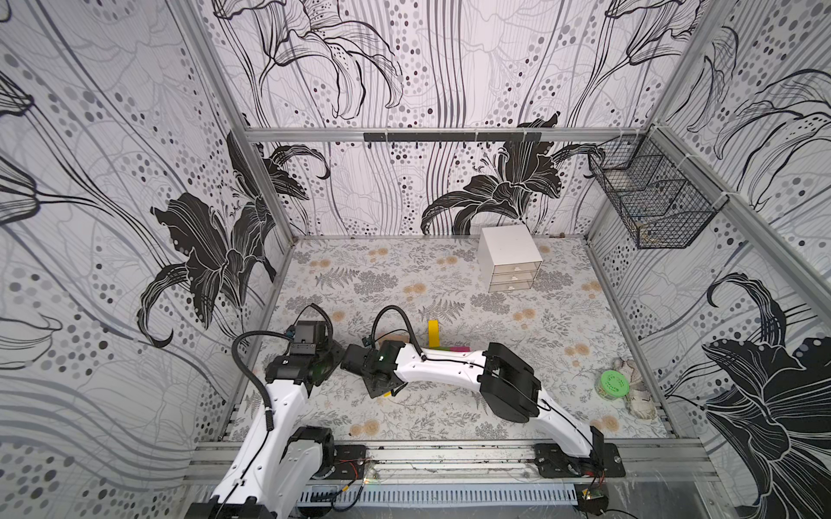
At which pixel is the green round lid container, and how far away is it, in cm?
(610, 384), 82.1 cm
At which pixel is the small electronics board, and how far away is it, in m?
(593, 499), 0.723 m
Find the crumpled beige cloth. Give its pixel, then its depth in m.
(640, 401), 0.808 m
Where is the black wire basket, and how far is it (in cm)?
(661, 192), 90.4 cm
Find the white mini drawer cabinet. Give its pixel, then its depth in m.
(510, 260), 0.988 m
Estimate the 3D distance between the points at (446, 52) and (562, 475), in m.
1.057
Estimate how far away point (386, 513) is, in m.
0.693
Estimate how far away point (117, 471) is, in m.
0.589
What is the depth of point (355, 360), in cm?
68.1
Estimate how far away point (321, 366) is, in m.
0.620
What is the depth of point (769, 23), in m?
0.626
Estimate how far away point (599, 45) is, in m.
0.784
